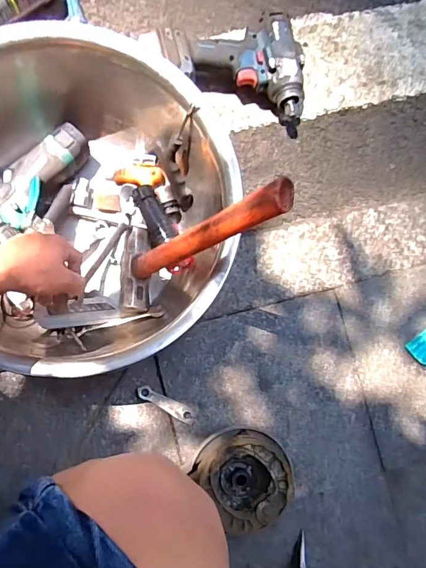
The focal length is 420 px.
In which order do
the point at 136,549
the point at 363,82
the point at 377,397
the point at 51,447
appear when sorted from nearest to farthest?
the point at 136,549 < the point at 51,447 < the point at 377,397 < the point at 363,82

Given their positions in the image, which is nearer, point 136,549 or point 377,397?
point 136,549

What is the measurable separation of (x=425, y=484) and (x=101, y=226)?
0.641m

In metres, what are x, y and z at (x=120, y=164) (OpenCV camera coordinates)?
(-0.142, -0.171, 0.668)

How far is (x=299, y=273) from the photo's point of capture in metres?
0.684

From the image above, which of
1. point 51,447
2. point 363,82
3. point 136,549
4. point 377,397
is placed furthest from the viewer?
point 363,82

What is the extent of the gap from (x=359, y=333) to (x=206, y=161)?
35.2 centimetres

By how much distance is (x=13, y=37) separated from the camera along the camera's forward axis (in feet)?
1.776

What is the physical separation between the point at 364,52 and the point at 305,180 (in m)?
0.232

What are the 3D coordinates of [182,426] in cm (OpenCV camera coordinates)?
(-4.8, 21.7, 60.5)

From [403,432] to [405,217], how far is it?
0.349 m

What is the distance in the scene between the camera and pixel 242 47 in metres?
0.686

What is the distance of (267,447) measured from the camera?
21.99 inches

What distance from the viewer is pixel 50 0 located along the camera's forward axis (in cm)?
68.8

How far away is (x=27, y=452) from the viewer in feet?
1.815

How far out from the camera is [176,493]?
0.635 feet

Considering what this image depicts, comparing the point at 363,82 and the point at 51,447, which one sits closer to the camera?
the point at 51,447

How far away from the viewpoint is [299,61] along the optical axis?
2.229 ft

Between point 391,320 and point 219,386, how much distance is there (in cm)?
29.6

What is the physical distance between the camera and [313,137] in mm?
727

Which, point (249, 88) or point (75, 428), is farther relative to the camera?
point (249, 88)

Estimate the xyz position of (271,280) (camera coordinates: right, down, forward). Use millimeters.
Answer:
(90, 3, 675)

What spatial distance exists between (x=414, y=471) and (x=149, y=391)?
43.6 centimetres
